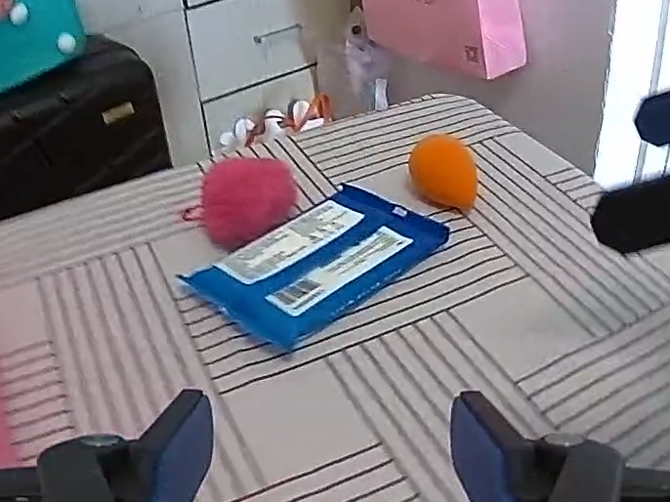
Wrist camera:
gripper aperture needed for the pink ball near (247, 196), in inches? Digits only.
2.2
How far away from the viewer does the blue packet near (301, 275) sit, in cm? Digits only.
39.1
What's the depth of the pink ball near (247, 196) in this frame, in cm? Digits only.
42.7
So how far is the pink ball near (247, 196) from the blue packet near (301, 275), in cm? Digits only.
6.6
